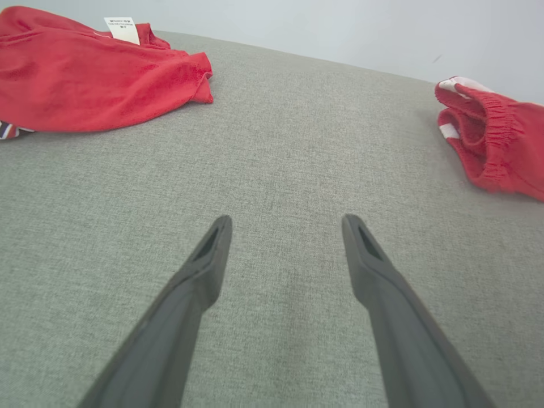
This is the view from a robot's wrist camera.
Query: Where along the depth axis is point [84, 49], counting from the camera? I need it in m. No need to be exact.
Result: 0.23 m
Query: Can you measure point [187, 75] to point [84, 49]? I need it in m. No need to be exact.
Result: 0.08 m
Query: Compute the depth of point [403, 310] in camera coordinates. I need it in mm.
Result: 66 mm
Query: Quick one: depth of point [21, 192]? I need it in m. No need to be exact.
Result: 0.19 m
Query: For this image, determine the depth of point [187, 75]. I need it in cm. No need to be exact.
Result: 27 cm
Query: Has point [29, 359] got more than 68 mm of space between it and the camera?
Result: yes
